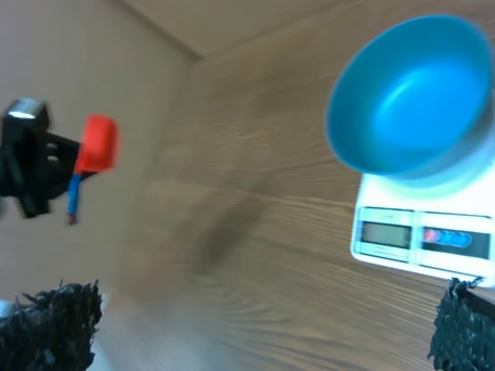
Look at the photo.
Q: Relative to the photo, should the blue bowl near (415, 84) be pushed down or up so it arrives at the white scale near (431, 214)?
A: Down
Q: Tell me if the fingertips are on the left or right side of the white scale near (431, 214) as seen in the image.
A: Left
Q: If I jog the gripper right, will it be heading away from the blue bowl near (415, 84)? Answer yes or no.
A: No
